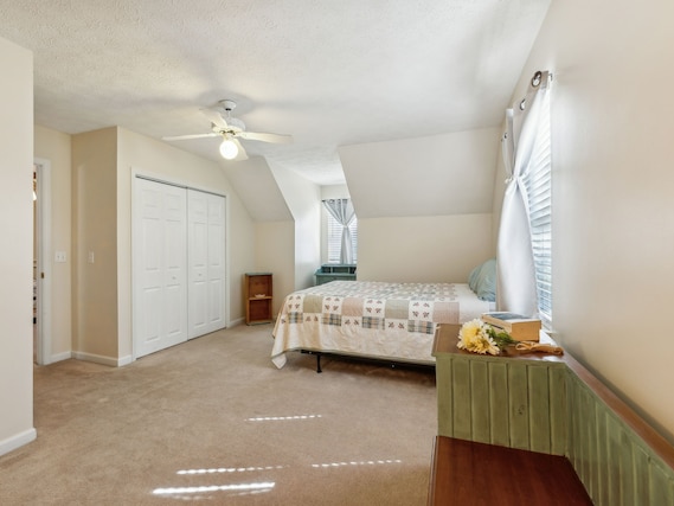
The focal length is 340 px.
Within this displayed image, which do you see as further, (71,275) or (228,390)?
(71,275)

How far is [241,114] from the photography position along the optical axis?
10.5 ft

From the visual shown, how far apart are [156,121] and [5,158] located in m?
1.55

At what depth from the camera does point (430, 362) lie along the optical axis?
2.93m

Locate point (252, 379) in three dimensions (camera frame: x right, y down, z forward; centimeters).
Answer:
(-77, 116, 307)

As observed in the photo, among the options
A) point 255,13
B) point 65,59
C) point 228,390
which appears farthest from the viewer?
point 228,390

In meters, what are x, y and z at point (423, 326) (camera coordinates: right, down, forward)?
(0.74, 0.64, 2.97)

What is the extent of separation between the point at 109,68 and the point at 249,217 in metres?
3.46

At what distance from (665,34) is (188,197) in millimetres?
4454

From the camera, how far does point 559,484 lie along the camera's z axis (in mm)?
1094

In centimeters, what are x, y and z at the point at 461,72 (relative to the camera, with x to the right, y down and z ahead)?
(92, -134, 256)

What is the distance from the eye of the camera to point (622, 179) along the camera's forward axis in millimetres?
1037

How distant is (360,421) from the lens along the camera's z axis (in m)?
2.36

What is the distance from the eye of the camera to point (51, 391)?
8.96ft

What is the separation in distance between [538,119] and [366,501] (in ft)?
6.91

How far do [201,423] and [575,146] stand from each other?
2617 mm

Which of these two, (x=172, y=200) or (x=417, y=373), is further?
(x=172, y=200)

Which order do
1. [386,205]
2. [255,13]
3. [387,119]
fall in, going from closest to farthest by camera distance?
[255,13], [387,119], [386,205]

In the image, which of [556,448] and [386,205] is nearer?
[556,448]

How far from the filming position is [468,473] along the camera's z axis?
1.14 m

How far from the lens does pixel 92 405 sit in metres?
2.51

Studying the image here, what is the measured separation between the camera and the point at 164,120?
10.8ft

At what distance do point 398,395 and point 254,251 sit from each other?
380 cm
